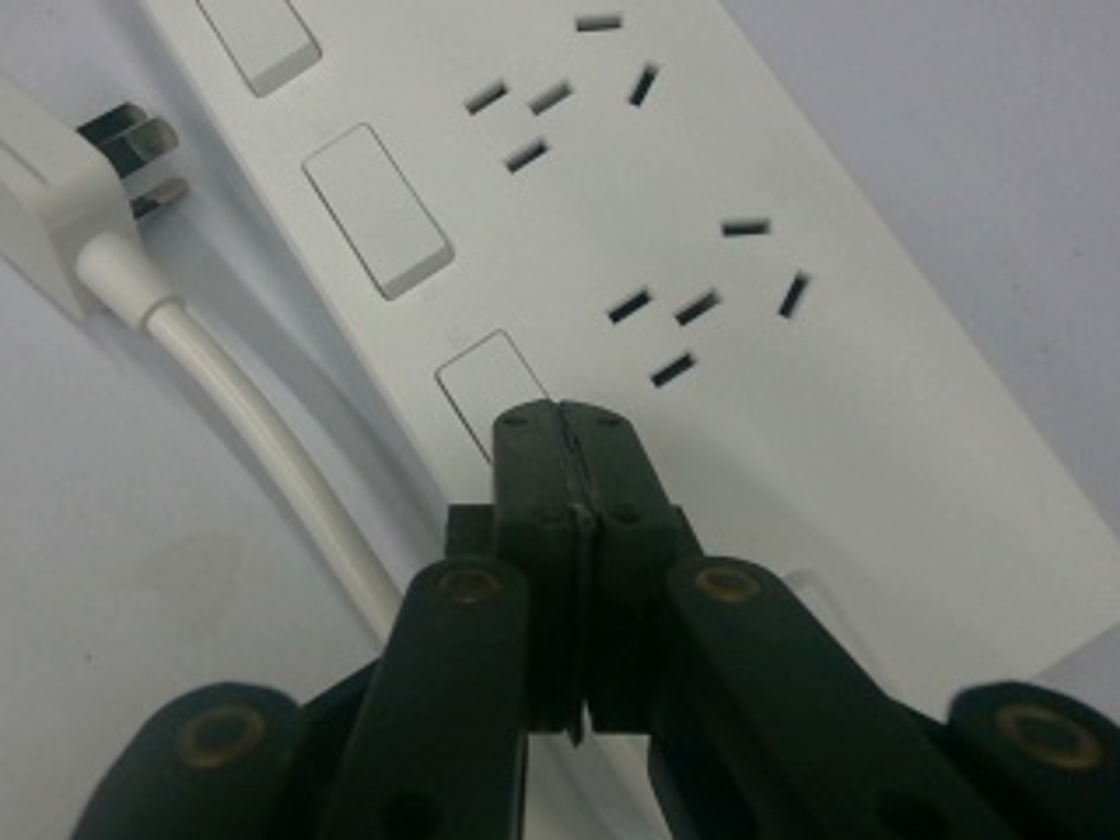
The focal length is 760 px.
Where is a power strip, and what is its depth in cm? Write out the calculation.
Pixel: (579, 222)
Opposite edges: (429, 462), (834, 163)
Size in the image = sqrt((834 - 429)^2 + (462 - 163)^2) = 503 px
True size ≈ 8.3 cm
Depth = focal length * true size / size in the image = 760 * 8.3 / 503 = 12.5 cm
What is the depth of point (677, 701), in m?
0.069
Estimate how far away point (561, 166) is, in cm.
12.8
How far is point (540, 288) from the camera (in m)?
0.127
